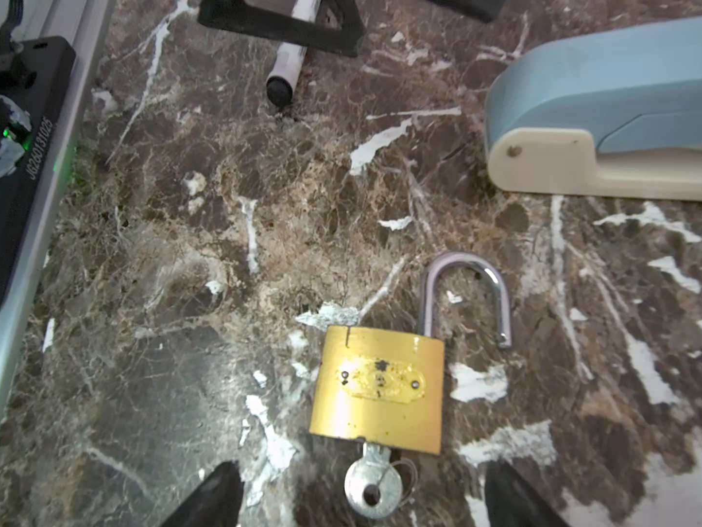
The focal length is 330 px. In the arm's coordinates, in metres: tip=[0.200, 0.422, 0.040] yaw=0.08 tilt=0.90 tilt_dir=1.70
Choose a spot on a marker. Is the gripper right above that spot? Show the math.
Marker: at (290, 57)
Spot straight below the gripper: (361, 474)
Gap right in the picture ≈ -0.040 m
Gap up in the picture ≈ 0.212 m
Picture right, in the arm's axes = (cos(yaw), sin(yaw)) = (cos(0.08), sin(0.08)) = (0.997, 0.080)
Picture up, in the arm's axes = (-sin(yaw), cos(yaw)) = (-0.080, 0.997)
Move = gap right × picture right + gap up × picture up = -0.040 × (0.997, 0.080) + 0.212 × (-0.080, 0.997) = (-0.057, 0.208) m
Target = tip + move = (0.200, 0.422) + (-0.057, 0.208) = (0.143, 0.630) m
Distance to move = √((-0.057)² + 0.208²) = 0.216 m
Lined up (within 0.02 m)? 0.216 ≥ 0.02, so no
